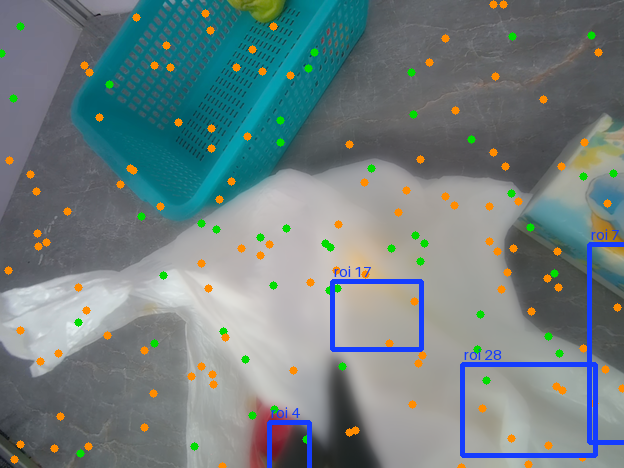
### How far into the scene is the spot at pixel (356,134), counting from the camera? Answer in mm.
311

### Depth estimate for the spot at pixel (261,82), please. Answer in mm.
375

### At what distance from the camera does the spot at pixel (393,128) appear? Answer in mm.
297

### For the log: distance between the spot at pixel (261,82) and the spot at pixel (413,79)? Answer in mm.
210

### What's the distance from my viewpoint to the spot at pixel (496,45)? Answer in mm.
274

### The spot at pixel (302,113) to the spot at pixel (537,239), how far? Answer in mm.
269

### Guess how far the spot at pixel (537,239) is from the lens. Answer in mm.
221

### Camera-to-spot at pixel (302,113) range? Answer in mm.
314

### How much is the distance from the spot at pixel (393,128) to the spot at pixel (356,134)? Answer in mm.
43

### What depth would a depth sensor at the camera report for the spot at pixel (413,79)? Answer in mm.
300

